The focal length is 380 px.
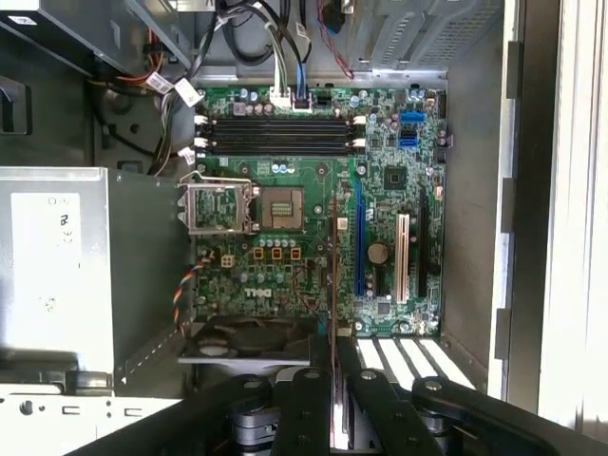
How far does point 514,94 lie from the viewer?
210 millimetres

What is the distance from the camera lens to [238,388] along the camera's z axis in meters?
0.105

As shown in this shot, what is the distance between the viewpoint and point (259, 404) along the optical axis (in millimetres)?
102

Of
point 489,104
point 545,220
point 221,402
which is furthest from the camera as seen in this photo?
point 489,104

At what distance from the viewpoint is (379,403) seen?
95 millimetres

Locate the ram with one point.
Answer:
[334, 257]

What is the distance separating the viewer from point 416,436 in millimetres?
78

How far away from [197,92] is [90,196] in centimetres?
15.4

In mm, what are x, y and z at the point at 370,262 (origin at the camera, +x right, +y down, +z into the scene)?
(64, 30, 371)

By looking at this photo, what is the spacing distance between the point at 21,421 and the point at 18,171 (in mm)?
152

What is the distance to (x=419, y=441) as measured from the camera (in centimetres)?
7.6

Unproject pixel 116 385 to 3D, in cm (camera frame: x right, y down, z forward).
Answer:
(-12.0, 9.8, 23.8)

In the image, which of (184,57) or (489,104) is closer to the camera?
(489,104)

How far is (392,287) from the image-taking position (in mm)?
372

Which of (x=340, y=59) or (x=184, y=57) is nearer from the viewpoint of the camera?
(x=184, y=57)

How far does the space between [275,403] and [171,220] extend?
0.259 m

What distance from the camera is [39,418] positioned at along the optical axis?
0.224 meters

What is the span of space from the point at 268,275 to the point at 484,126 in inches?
9.07
